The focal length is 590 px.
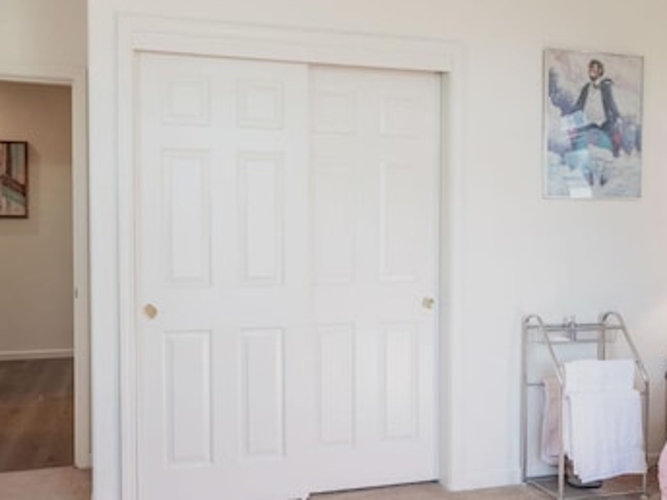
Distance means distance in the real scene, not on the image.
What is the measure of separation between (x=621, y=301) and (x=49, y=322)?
507 centimetres

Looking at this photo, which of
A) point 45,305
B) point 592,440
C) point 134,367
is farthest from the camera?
point 45,305

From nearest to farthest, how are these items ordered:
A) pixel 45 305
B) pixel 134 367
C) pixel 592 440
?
1. pixel 134 367
2. pixel 592 440
3. pixel 45 305

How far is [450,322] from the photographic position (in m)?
3.03

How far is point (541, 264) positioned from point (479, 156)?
0.66 metres

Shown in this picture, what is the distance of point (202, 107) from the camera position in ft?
8.40

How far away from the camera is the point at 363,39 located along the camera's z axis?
2.80 m

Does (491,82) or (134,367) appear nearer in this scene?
(134,367)

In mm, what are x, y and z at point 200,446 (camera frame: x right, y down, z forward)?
(-608, 889, 2592)

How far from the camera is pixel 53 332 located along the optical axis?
227 inches

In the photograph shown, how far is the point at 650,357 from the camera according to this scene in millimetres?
3505

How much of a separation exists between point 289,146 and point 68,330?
425 cm

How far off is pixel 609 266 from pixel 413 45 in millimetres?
1575

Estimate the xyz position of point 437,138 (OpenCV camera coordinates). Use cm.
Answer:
(50, -56, 308)

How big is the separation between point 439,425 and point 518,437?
1.35 ft

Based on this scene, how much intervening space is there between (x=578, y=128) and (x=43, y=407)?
12.8 feet

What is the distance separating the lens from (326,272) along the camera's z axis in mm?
2874

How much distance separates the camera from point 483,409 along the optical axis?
3104mm

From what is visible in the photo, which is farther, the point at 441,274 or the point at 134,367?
the point at 441,274

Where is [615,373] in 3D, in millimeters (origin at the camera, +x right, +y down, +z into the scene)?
(1286, 576, 2999)

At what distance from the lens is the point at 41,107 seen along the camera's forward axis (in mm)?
5664

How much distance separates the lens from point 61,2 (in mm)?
2988

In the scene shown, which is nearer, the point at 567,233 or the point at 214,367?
the point at 214,367
